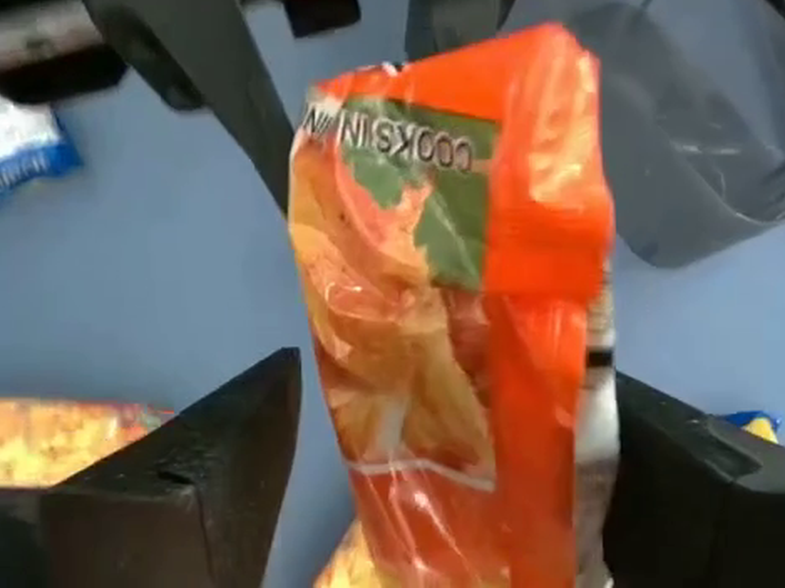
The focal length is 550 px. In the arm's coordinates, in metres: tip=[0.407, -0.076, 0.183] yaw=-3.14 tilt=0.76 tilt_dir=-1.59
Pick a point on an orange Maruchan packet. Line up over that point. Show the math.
Orange Maruchan packet: pixel (449, 208)
Where the gripper would land: (439, 378)
Error right in the image ≈ -0.004 m
Error up in the image ≈ 0.010 m
Image right, in the arm's axes = (cos(yaw), sin(yaw)) = (cos(-3.14), sin(-3.14)) = (-1.000, -0.002)
Image up, in the arm's axes = (-sin(yaw), cos(yaw)) = (0.002, -1.000)
Move = error right × image right + error up × image up = -0.004 × (-1.000, -0.002) + 0.010 × (0.002, -1.000) = (0.004, -0.010) m
Goal = tip + move = (0.407, -0.076) + (0.004, -0.010) = (0.411, -0.086) m
Length of the move = √(0.004² + (-0.010)²) = 0.011 m
Already lined up (within 0.02 m)? 0.011 < 0.02, so yes
